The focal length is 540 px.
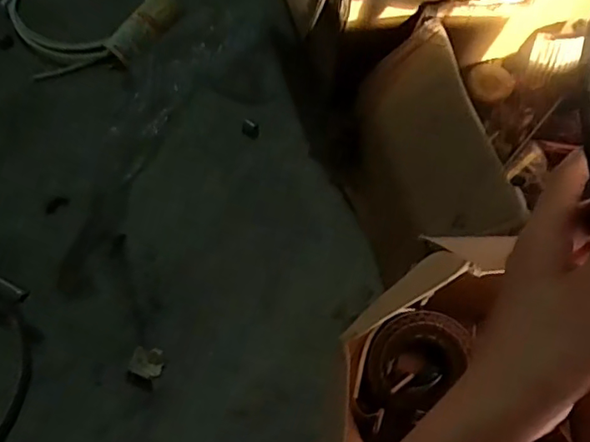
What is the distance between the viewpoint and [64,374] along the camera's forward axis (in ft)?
2.140

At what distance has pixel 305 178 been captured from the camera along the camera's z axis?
2.512ft

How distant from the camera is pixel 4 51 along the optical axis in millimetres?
873

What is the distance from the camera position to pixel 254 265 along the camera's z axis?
0.706 m

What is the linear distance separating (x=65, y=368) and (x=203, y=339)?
0.560 ft

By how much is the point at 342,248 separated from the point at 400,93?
21.2 centimetres

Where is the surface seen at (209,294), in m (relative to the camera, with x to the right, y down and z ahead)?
(-0.109, 0.095, 0.688)

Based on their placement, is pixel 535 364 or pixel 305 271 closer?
pixel 535 364

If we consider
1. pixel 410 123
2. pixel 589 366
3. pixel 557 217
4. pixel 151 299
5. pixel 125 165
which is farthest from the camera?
pixel 125 165

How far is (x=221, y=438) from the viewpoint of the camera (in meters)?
0.644

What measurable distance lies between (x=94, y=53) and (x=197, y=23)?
6.61 inches

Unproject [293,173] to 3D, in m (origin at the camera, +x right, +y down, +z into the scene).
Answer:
(-0.003, -0.066, 0.767)

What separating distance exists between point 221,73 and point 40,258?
1.235 feet

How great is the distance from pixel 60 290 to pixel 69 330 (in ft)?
0.206

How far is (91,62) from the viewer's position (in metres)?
0.839

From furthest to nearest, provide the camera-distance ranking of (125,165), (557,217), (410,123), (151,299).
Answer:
(125,165)
(151,299)
(410,123)
(557,217)

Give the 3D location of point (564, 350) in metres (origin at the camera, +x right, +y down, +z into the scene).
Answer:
(0.108, 0.052, 0.216)

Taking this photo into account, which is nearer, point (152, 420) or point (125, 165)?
point (152, 420)

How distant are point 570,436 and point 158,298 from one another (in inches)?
20.38

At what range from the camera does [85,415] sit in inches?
24.90

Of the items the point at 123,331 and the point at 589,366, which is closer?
the point at 589,366

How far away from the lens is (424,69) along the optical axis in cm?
62.7

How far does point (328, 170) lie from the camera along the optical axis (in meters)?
0.772
